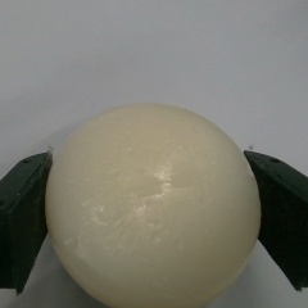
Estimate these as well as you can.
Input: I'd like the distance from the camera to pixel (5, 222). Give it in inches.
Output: 2.4 inches.
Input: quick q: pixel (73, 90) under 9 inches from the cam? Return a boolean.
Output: True
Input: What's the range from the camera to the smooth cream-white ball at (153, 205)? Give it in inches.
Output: 2.8 inches.
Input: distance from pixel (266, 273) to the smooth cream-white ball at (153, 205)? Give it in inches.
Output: 2.5 inches.
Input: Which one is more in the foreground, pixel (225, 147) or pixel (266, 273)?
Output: Pixel (225, 147).
